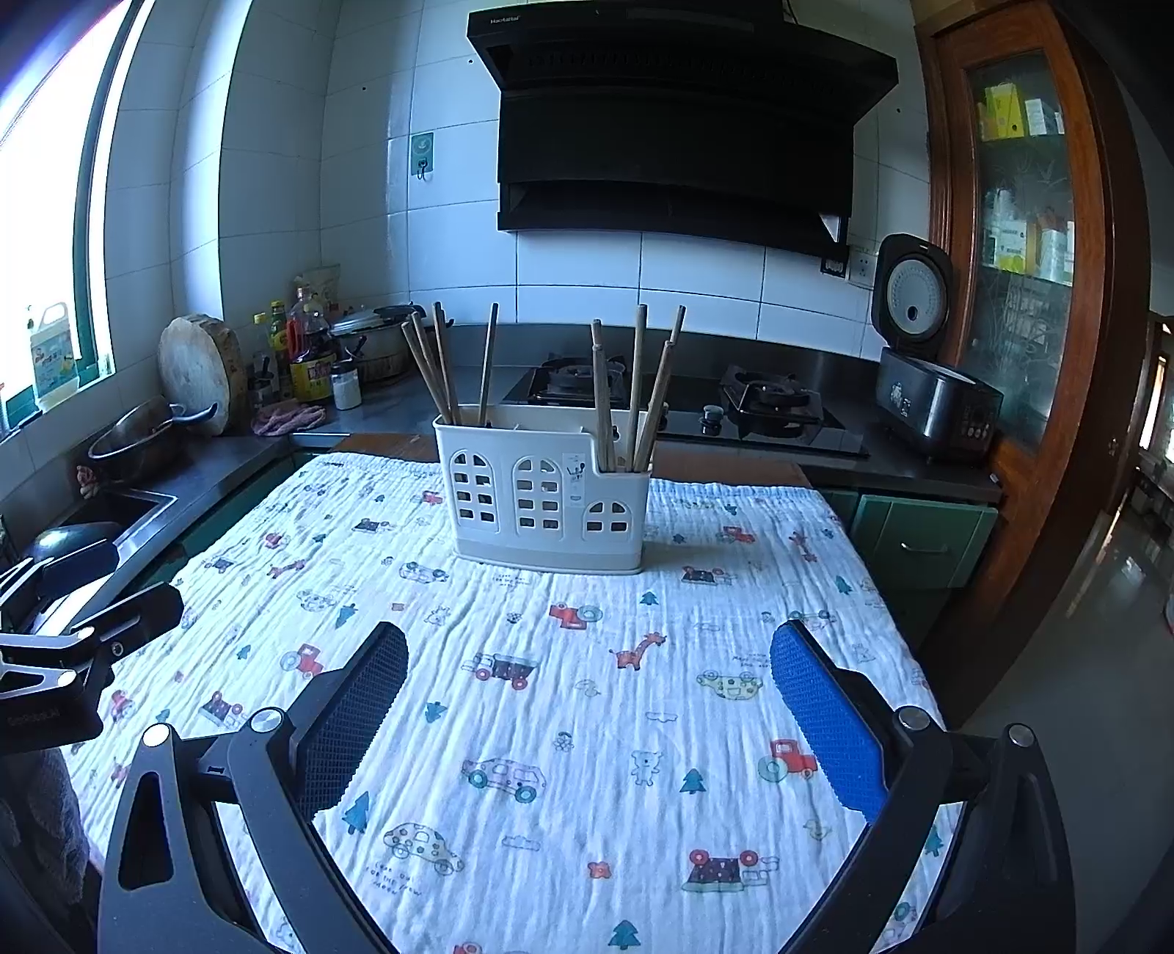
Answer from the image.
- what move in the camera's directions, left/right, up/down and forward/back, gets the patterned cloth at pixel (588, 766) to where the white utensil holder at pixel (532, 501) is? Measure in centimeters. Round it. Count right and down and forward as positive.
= -5, -17, 15
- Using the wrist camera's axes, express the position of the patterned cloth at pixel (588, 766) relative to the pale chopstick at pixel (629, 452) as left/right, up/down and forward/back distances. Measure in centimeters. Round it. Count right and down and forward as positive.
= -4, 21, -12
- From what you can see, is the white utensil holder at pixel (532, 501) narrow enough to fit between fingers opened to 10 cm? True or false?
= false
